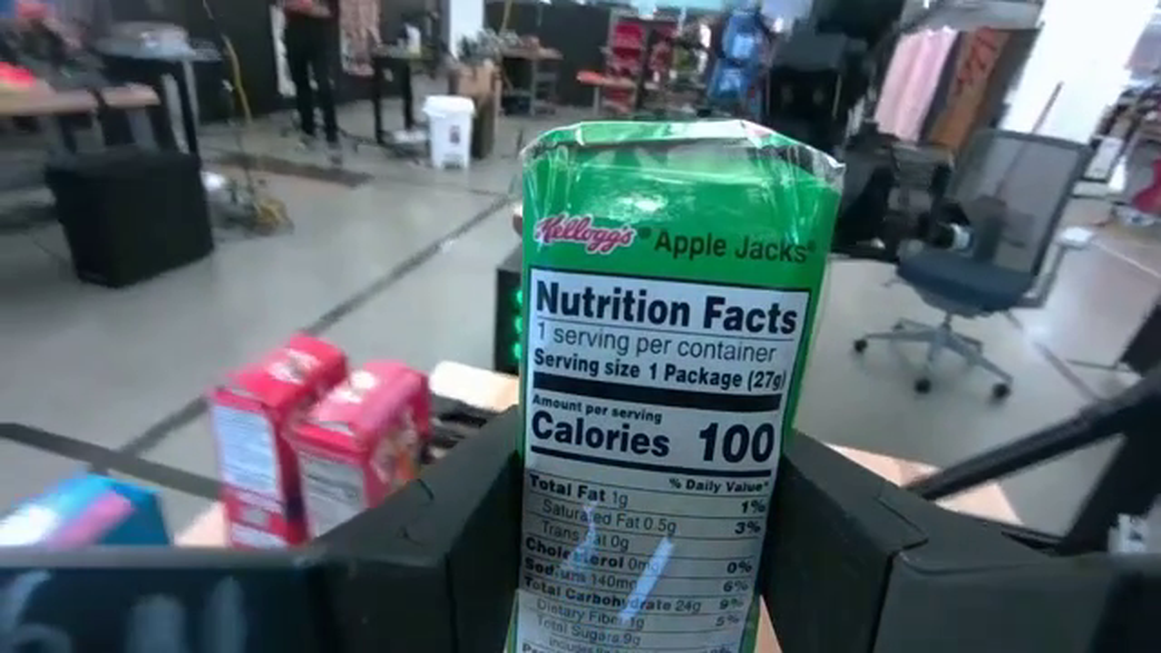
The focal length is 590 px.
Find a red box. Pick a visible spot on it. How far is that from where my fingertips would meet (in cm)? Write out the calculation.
Where the fingertips would meet: at (638, 434), depth ≈ 11.0 cm
Red box: at (365, 428), depth ≈ 29.8 cm
Ahead = object depth - fingertip depth = 29.8 - 11.0 = 18.8 cm
Right of the fingertips ≈ -12.1 cm
Down from the fingertips ≈ 3.1 cm
Straight-line distance = √(ahead² + right² + down²) = √(18.8² + (-12.1)² + 3.1²) = 22.6 cm
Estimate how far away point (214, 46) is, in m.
4.011
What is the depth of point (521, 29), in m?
6.010
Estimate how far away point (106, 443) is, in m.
1.893
